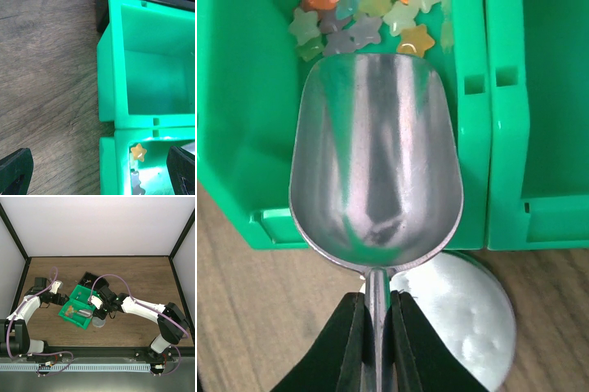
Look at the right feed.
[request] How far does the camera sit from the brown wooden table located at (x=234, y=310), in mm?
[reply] Estimated at 201 mm.
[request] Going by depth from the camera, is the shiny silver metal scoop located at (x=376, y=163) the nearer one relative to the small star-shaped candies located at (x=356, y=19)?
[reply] Yes
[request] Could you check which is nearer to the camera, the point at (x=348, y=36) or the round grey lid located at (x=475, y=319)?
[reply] It's the round grey lid located at (x=475, y=319).
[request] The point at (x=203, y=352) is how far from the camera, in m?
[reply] Around 0.202 m.
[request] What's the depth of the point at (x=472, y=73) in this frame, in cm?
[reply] The depth is 10.8 cm.
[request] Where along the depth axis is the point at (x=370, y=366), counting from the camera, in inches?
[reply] Roughly 3.0 in from the viewpoint.
